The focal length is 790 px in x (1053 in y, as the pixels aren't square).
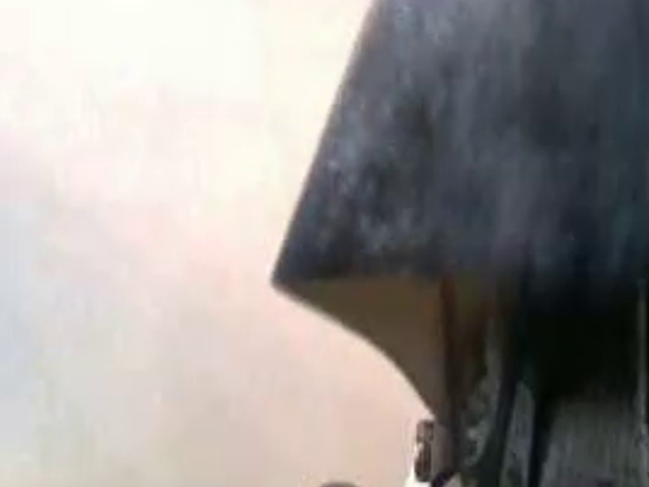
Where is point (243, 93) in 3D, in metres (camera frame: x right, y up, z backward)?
(-0.037, 0.055, -0.406)

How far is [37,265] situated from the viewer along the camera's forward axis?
0.449 m

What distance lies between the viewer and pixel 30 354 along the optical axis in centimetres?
47.4

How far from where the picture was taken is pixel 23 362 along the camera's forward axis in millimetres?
476

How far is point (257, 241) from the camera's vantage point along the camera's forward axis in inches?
17.45

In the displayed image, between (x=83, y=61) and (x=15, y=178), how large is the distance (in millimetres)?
62

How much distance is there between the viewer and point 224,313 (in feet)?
1.524

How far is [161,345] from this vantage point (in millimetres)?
473

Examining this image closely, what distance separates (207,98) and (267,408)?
15.9 centimetres

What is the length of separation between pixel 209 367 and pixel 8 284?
10.8cm

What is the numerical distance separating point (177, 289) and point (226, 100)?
0.092 metres

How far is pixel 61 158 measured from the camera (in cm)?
42.1

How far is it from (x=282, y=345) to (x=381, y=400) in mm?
69

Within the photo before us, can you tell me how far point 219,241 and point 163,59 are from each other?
81 millimetres

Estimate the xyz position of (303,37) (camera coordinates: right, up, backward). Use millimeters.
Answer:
(-8, 74, -392)

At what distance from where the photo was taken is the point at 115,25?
15.36 inches

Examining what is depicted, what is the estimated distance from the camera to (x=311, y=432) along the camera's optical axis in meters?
0.504

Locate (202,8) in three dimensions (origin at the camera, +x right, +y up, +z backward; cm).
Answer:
(-5.4, 8.2, -38.7)
